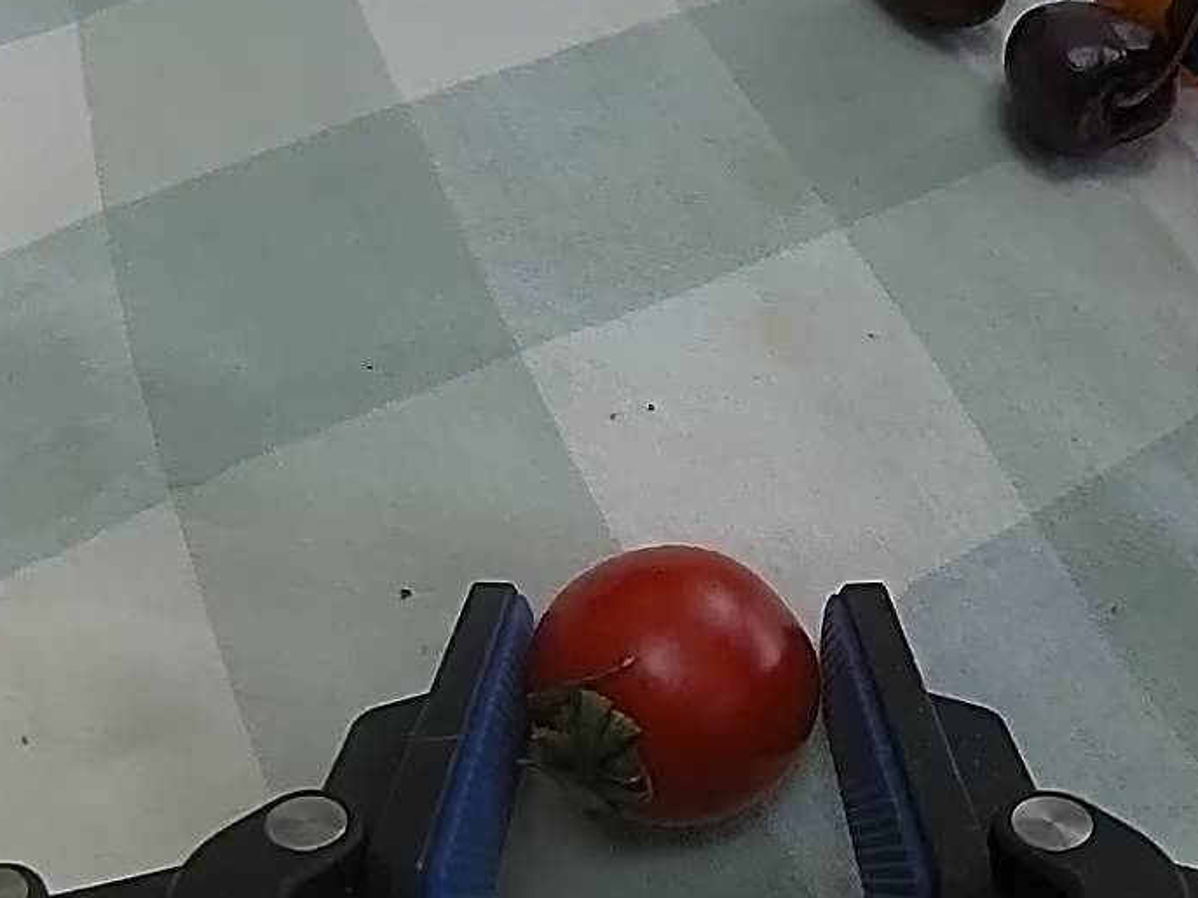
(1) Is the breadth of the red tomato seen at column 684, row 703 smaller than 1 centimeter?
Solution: No
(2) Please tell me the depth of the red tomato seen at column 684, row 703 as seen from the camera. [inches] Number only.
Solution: 4
